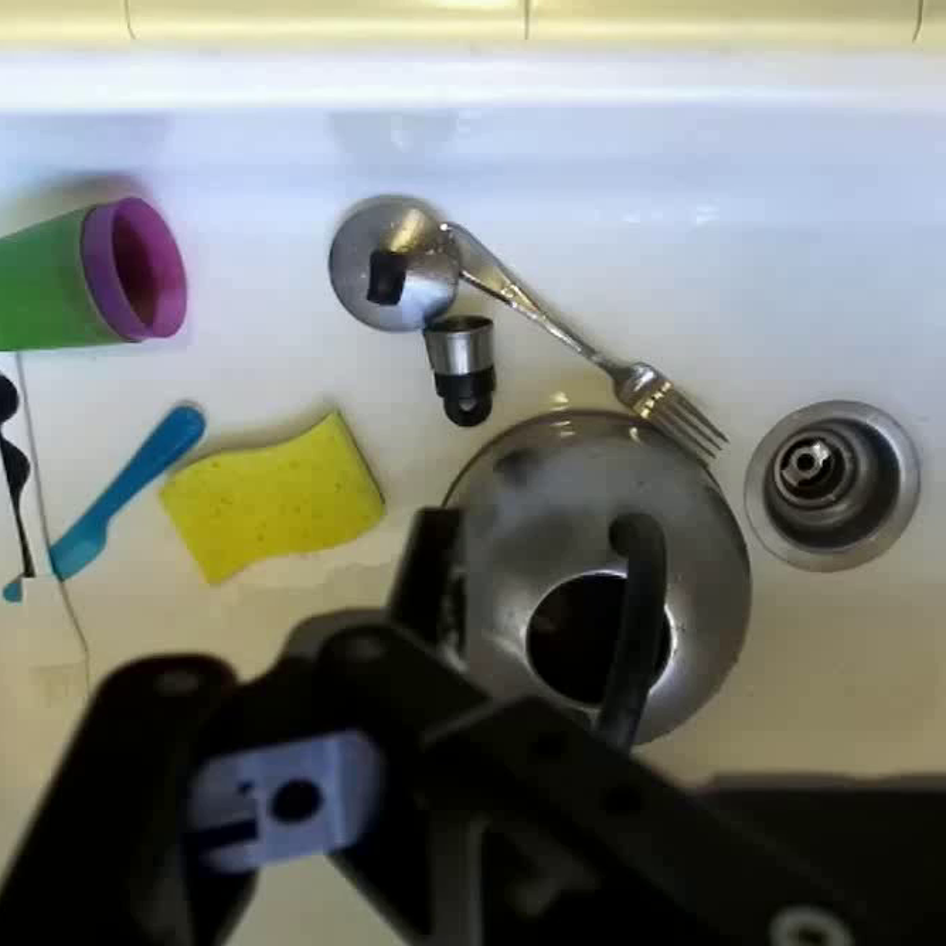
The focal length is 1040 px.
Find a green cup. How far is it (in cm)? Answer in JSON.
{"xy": [30, 288], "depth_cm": 52.5}
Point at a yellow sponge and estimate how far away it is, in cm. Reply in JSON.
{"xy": [276, 496], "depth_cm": 61.1}
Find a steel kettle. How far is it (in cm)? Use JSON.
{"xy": [540, 492], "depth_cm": 56.2}
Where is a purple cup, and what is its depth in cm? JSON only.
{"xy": [126, 271], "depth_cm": 55.4}
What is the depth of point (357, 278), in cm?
58.3
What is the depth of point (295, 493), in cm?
61.1
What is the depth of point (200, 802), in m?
0.096
